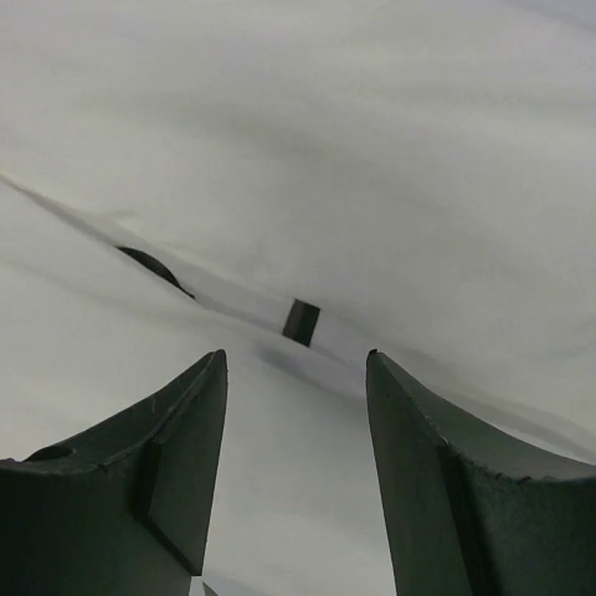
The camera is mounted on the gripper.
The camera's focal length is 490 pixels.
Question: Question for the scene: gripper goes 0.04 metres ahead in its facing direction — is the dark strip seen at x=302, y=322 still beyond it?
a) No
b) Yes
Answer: a)

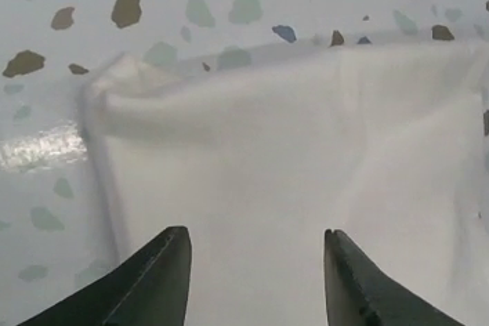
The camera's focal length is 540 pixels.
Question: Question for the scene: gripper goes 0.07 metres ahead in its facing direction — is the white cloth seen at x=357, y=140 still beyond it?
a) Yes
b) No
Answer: a)

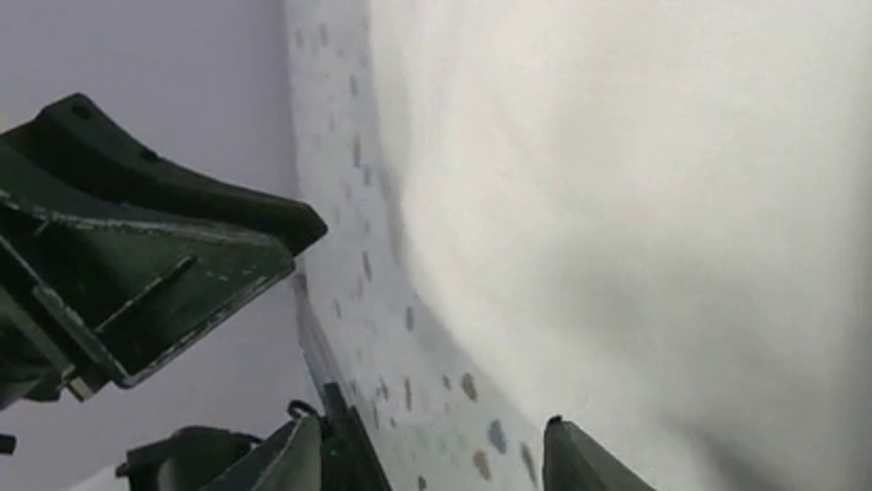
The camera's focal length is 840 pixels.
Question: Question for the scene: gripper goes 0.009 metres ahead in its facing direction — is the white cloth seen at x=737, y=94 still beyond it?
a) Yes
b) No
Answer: a)

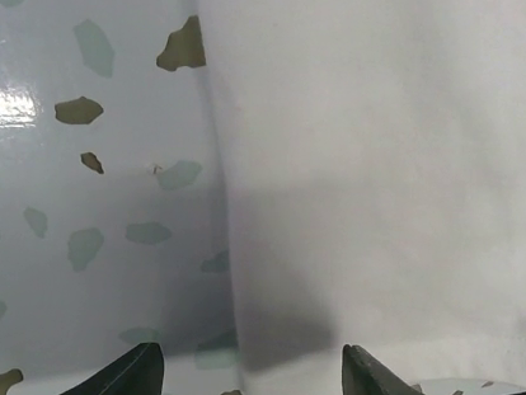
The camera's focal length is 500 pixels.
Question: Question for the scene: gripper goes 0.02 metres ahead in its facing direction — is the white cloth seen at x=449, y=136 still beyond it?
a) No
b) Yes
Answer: b)

